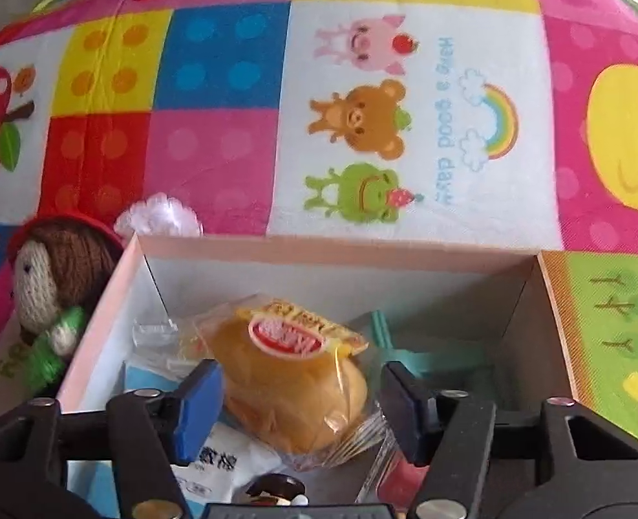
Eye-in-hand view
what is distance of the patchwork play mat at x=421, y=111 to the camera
32.1 centimeters
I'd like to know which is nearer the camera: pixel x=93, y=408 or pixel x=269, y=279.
Pixel x=93, y=408
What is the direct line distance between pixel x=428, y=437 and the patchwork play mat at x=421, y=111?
27.0 centimeters
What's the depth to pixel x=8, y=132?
35.4 centimeters
